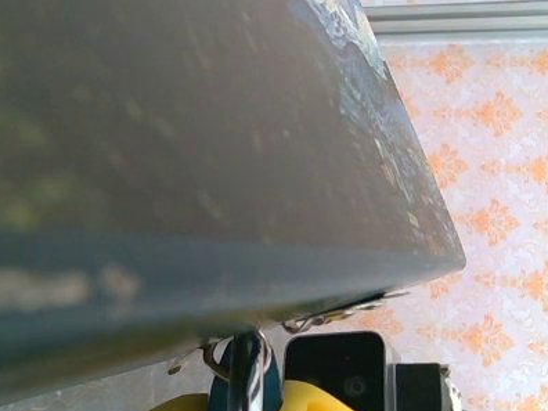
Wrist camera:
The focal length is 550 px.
the padlock @ [241, 390] camera distance = 7.5 centimetres
the point at [468, 238] camera distance = 68.9 centimetres
the point at [424, 404] camera distance = 20.2 centimetres
the point at [475, 112] camera distance = 72.6 centimetres
the point at [526, 328] camera distance = 65.0 centimetres
